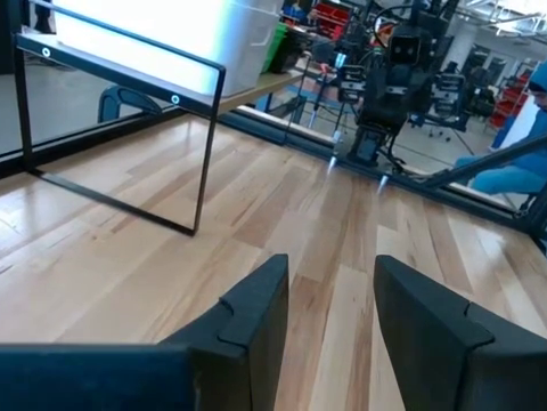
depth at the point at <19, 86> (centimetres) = 38
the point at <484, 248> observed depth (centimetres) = 58
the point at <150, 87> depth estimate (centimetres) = 34
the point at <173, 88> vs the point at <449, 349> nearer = point at <449, 349>
